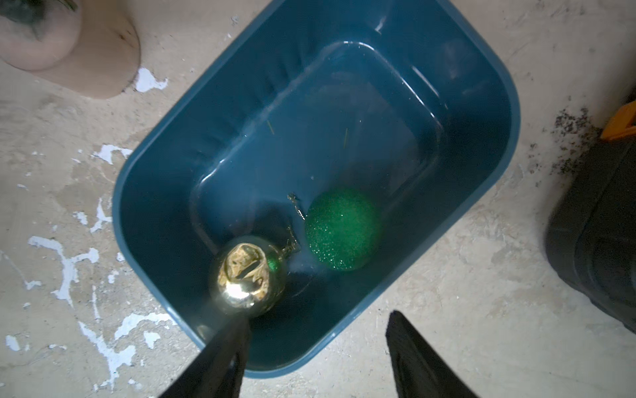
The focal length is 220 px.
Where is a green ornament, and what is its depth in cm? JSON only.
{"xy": [343, 229], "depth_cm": 14.7}
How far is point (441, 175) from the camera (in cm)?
17.8
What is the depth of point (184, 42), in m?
0.204
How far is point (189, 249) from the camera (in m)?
0.181
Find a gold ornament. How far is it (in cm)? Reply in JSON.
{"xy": [247, 276], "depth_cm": 15.3}
